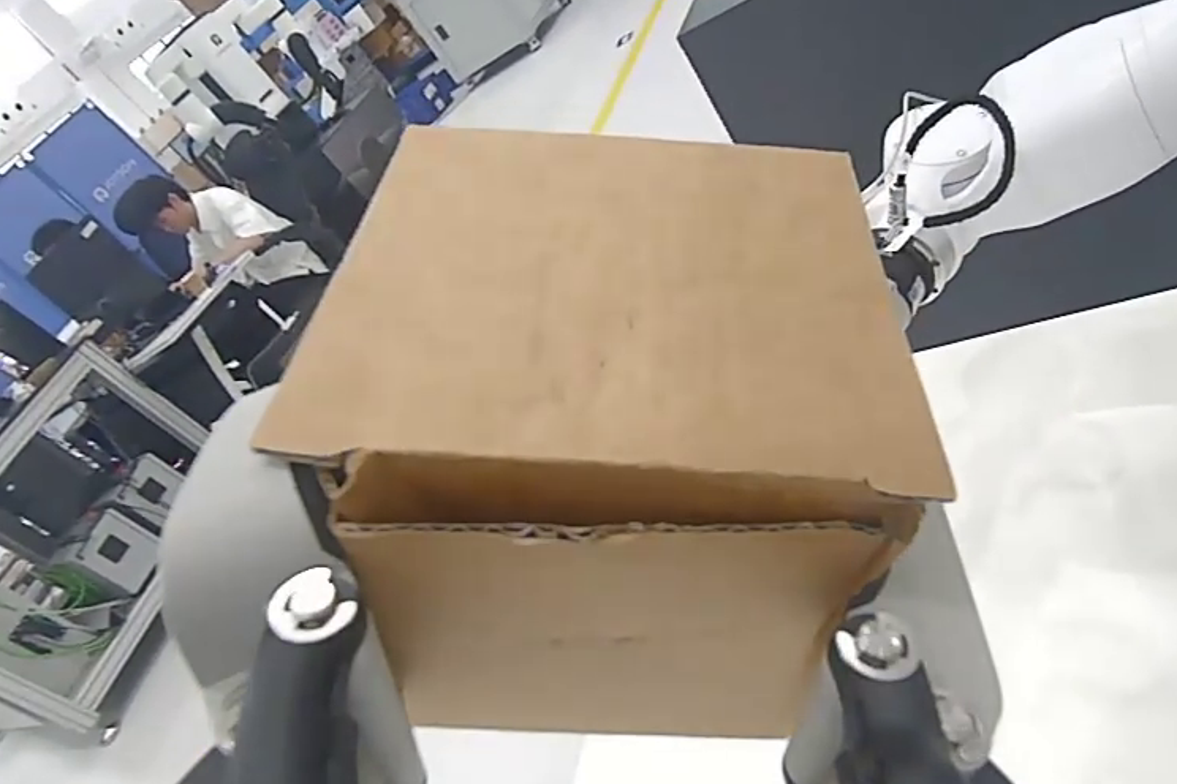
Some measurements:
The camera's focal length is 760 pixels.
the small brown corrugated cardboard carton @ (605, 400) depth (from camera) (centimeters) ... 9.6
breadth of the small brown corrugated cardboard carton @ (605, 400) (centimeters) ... 8.5
